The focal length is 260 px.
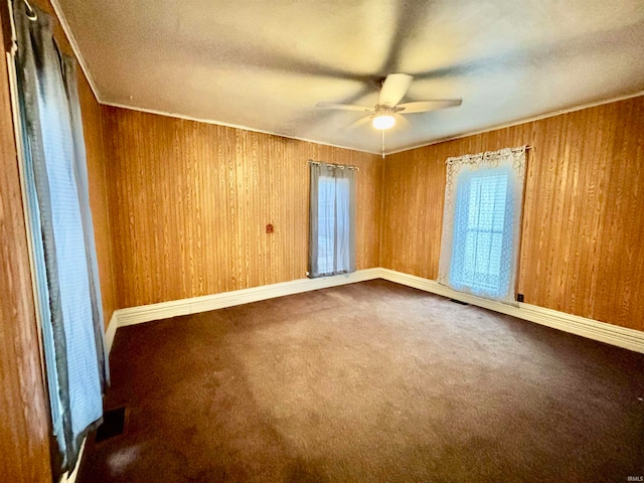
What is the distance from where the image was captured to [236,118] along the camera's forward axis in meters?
3.14

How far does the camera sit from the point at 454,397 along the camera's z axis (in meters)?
1.79

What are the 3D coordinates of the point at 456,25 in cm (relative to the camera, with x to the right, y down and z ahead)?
(80, -129, 153)

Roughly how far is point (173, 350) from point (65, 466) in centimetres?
135

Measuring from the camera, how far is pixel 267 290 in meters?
3.87

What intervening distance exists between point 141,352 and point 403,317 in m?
2.77

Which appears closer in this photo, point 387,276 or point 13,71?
point 13,71

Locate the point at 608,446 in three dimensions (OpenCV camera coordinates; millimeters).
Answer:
(1573, 1125, 1412)

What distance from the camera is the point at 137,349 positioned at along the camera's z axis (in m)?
2.38

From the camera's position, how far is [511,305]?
3260mm

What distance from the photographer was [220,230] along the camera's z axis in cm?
345

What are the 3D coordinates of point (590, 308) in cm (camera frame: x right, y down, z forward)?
(283, 71, 271)

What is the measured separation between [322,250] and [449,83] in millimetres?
2787

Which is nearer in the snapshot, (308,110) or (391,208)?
(308,110)

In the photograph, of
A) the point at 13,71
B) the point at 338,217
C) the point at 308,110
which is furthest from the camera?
the point at 338,217

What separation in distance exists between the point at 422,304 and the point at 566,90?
273 cm

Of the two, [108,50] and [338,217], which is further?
[338,217]

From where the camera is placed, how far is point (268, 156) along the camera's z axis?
3701 mm

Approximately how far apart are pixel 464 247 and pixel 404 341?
1.89 meters

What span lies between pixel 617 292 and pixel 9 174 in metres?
4.37

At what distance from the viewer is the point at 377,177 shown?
16.1 feet

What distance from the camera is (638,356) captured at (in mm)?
2328

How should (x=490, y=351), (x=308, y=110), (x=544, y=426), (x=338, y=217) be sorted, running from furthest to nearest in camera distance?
(x=338, y=217)
(x=308, y=110)
(x=490, y=351)
(x=544, y=426)
